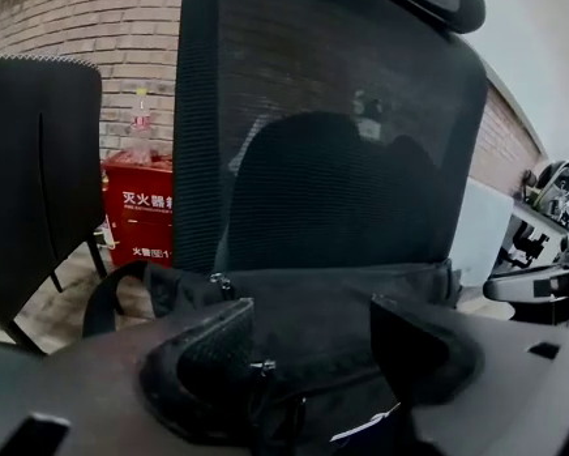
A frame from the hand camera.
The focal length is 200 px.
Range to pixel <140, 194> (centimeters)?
60.5
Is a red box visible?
yes
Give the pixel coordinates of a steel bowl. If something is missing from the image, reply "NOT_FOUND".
NOT_FOUND
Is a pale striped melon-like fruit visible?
no
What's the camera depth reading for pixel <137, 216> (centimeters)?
64.8
